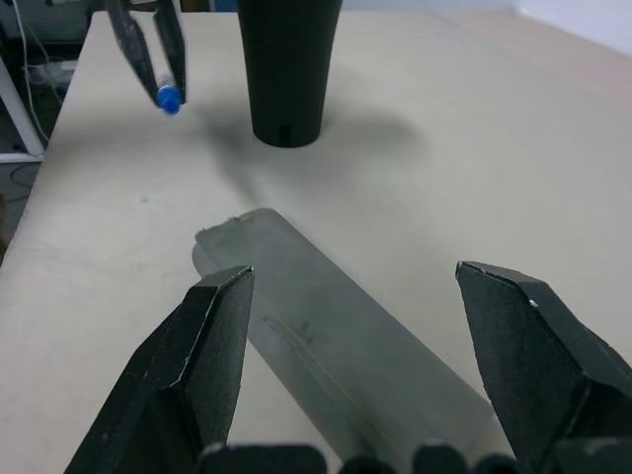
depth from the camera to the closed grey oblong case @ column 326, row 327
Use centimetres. The closed grey oblong case @ column 326, row 327 is at a depth of 16.5 centimetres.
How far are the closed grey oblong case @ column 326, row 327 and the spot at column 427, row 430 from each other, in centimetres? The actual distance between the closed grey oblong case @ column 326, row 327 and the spot at column 427, row 430 is close to 5.4 centimetres.
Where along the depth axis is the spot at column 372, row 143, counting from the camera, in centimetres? The distance from the camera to the spot at column 372, row 143 is 32.5 centimetres.
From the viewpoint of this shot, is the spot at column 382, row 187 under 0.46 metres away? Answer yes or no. yes
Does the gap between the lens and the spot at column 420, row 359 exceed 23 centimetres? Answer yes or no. no
